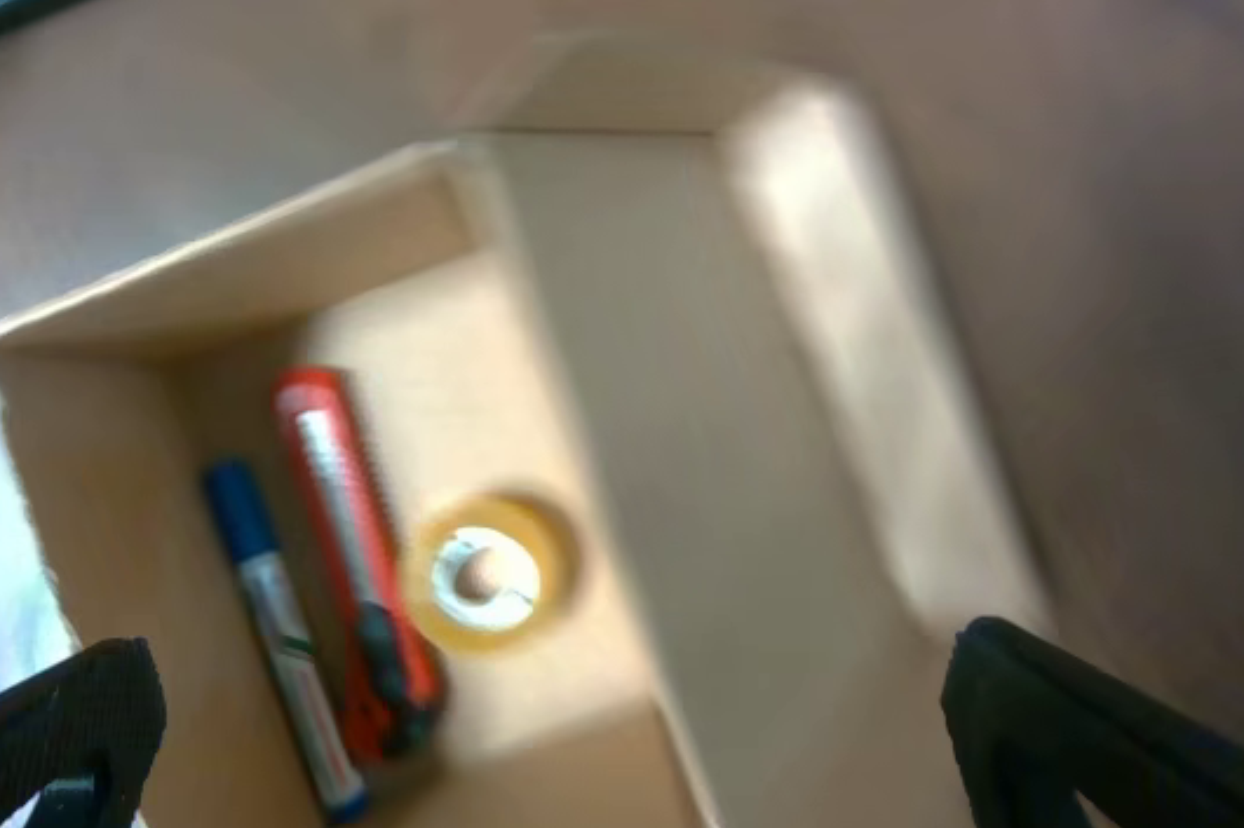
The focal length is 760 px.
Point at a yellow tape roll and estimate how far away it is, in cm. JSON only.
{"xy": [482, 568], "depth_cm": 28.1}
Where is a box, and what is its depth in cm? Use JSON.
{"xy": [609, 287], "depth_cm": 22.3}
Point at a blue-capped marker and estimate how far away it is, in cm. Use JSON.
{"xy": [233, 493], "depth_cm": 28.7}
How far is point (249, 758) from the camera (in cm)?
26.1
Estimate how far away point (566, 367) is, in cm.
20.3
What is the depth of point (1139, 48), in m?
0.273
